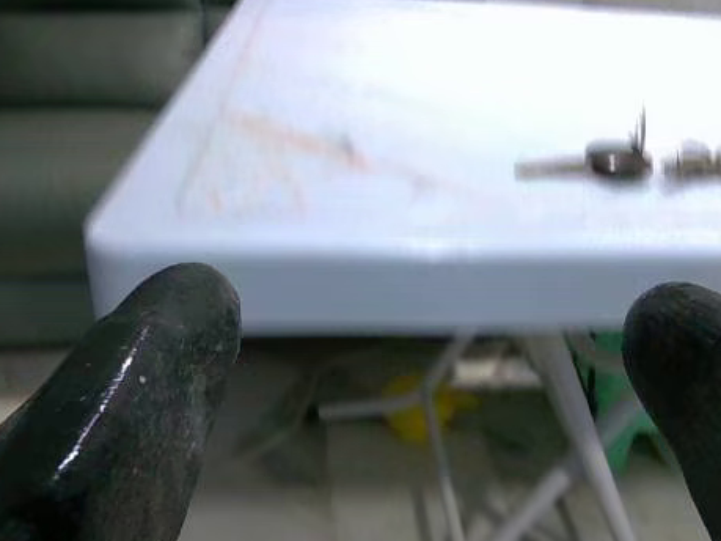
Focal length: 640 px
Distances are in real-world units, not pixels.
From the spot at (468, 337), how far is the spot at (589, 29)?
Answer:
Around 494 millimetres.
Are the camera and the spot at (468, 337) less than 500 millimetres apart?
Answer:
No.
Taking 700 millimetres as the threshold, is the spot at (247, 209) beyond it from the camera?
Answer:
No.
